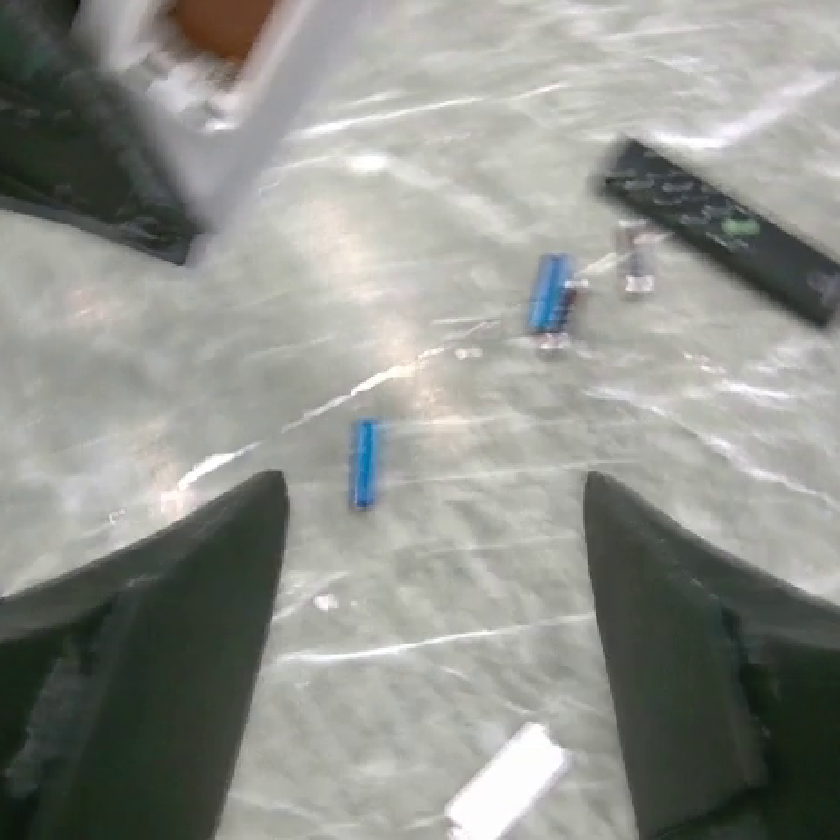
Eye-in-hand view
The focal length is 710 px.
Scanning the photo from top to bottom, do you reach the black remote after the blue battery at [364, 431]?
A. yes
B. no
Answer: B.
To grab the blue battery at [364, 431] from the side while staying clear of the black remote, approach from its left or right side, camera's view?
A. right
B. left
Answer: B.
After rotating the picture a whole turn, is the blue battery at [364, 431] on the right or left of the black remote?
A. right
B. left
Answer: B.
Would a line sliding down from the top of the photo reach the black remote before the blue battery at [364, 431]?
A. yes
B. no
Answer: A.
